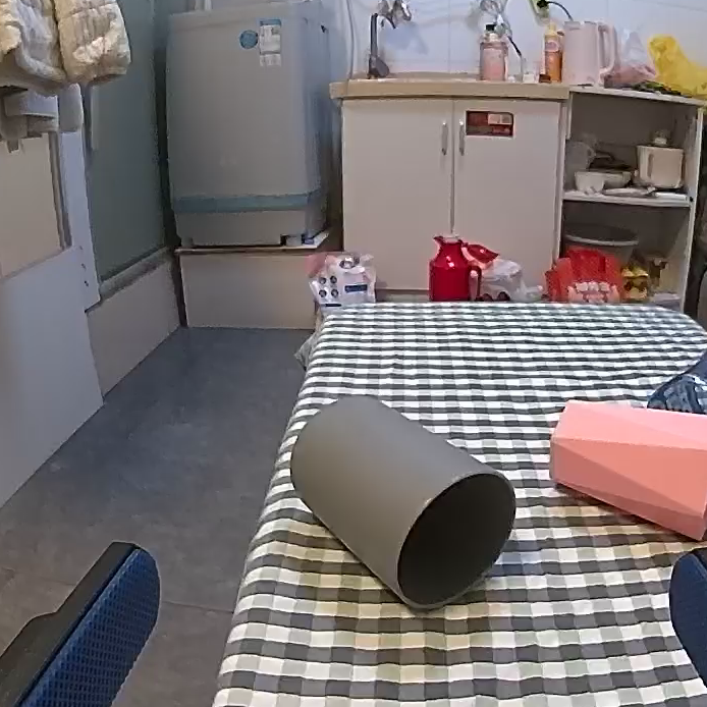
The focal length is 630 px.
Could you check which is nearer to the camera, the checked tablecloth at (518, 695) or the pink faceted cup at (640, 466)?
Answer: The checked tablecloth at (518, 695) and the pink faceted cup at (640, 466) differ in depth, and the closer of them is the checked tablecloth.
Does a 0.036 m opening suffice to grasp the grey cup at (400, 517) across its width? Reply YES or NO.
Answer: NO
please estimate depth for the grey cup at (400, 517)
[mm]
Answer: The grey cup at (400, 517) appears at a camera distance of 253 mm.
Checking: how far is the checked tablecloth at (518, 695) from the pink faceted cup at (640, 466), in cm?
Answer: Measured in 3D, the distance from the checked tablecloth at (518, 695) to the pink faceted cup at (640, 466) is 14.3 cm.
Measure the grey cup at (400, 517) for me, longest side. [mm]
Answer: The span of the grey cup at (400, 517) along its longest direction is 115 mm.
